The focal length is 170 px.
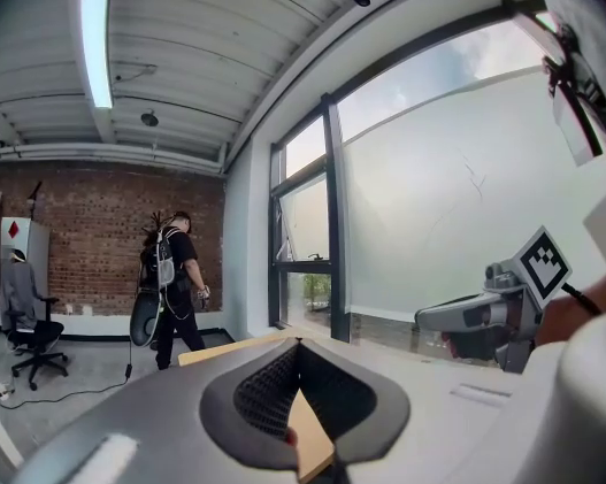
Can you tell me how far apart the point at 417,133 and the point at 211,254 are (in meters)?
2.861

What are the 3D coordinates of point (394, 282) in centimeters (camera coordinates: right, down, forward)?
(54.8, 23.4, 95.1)

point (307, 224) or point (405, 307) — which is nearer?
point (405, 307)

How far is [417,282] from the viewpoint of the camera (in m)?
0.846

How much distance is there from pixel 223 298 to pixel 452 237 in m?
2.811

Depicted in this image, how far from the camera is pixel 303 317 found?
5.598 ft

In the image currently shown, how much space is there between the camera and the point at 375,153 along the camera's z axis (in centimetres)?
109.8

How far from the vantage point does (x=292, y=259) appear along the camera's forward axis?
1.829 meters

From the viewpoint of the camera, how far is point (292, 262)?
1.618 meters

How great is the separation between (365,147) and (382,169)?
0.808 ft

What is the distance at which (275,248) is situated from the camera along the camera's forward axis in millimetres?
1882

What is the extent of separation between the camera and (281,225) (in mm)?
1970

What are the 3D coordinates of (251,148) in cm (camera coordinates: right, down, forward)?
(-61.1, -113.1, 191.1)

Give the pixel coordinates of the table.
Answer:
(316, 446)

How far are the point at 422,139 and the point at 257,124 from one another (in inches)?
72.05

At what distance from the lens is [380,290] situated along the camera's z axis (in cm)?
101.6

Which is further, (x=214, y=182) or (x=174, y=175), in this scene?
(x=214, y=182)

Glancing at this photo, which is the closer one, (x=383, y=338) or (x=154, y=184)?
(x=383, y=338)
